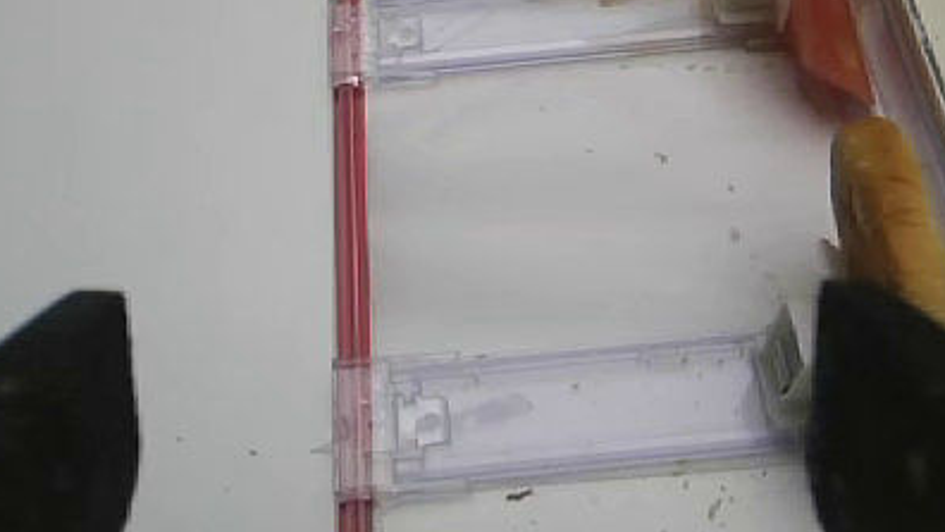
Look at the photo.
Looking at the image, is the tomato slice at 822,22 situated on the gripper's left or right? right
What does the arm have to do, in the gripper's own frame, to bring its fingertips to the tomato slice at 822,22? right 11.1 cm, down 4.0 cm and forward 24.1 cm
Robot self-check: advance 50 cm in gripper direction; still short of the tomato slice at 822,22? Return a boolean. false
